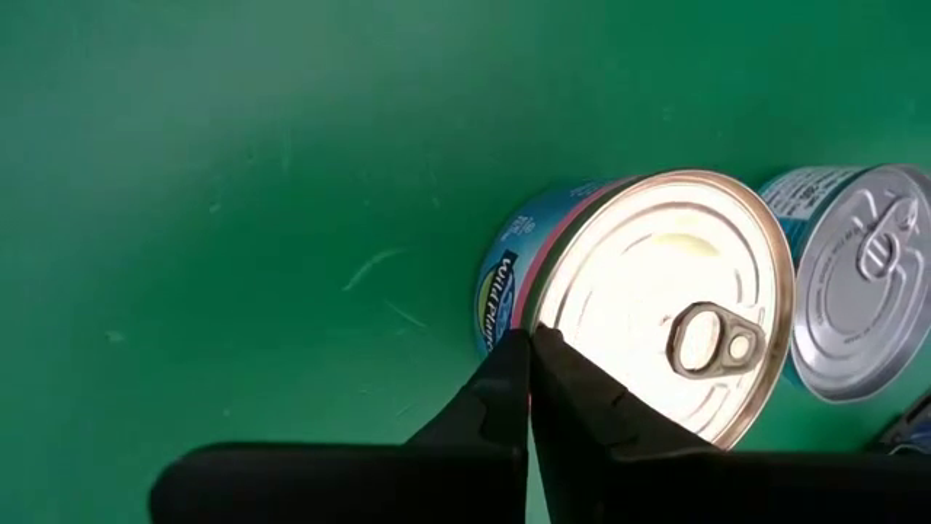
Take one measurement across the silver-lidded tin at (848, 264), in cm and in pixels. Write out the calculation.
Physical span ≈ 8.5 cm
Edges: (845, 168), (854, 399)
Span in the image = √((854 − 845)² + (399 − 168)²) = 231 px
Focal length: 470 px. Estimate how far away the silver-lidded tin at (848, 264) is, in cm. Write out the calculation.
Depth = focal length × physical span ÷ span in the image = 470 × 8.5 ÷ 231 = 17.3 cm
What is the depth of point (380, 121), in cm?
12.4
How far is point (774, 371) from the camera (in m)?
0.133
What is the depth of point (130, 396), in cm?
11.8
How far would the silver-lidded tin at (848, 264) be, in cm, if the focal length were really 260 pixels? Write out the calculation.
Depth = focal length × physical span ÷ span in the image = 260 × 8.5 ÷ 231 = 9.6 cm
